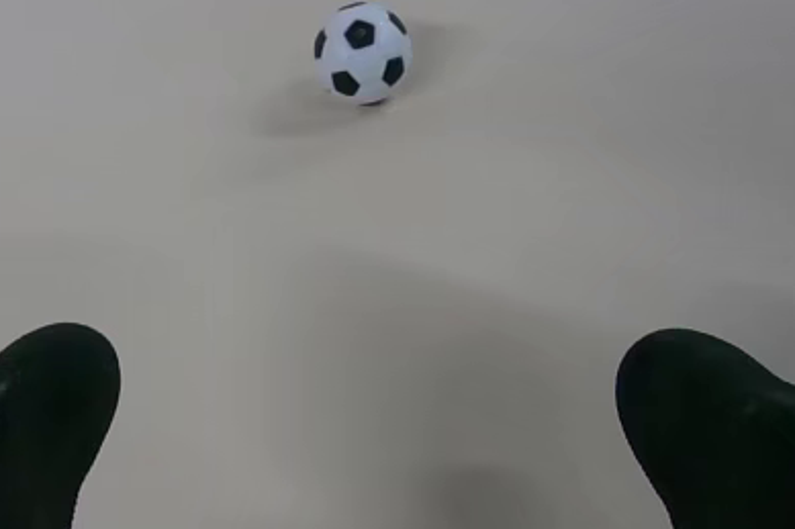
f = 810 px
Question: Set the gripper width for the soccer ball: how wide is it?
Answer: Around 0.021 m

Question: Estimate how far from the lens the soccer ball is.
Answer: Around 0.179 m

